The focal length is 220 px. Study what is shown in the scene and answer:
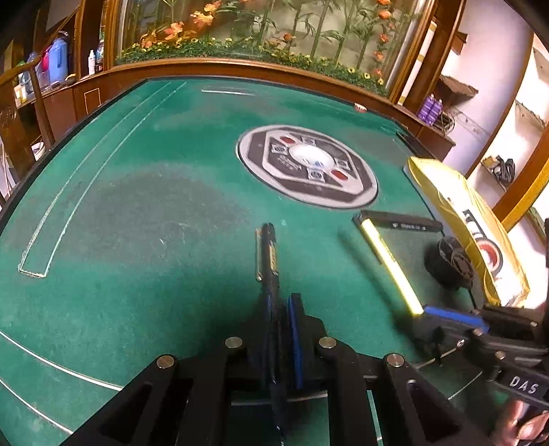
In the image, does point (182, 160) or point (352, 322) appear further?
point (182, 160)

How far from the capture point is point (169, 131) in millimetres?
267

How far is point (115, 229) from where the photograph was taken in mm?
149

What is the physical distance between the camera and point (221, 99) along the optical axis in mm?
387

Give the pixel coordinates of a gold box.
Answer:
(471, 223)

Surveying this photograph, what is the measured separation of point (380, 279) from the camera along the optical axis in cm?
17.3

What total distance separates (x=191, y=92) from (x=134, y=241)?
0.398m

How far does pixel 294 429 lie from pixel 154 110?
0.450 meters

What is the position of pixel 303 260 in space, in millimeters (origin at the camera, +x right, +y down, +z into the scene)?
(22, 29, 169)

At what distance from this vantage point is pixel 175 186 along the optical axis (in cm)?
19.5

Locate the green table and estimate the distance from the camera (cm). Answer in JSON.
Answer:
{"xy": [136, 208], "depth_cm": 16.7}

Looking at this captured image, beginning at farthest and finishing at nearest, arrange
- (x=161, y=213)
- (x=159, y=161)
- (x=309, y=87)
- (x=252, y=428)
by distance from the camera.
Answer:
(x=309, y=87) → (x=159, y=161) → (x=161, y=213) → (x=252, y=428)

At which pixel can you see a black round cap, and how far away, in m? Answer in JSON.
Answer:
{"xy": [451, 263], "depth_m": 0.174}

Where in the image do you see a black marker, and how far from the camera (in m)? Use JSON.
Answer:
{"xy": [402, 221], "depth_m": 0.220}

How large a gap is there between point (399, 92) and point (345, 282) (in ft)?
5.055

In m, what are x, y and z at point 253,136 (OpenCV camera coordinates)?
(-0.029, -0.122, 0.292)

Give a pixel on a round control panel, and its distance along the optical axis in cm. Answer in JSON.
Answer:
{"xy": [307, 165], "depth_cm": 26.4}

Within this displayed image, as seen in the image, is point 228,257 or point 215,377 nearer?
point 215,377

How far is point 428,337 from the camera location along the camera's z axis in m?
0.110

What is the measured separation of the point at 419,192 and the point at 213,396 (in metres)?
0.375

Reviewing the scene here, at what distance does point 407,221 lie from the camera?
22.3 cm

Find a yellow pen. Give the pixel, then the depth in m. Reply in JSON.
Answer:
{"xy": [392, 266], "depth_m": 0.141}

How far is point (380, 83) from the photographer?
1.108 m
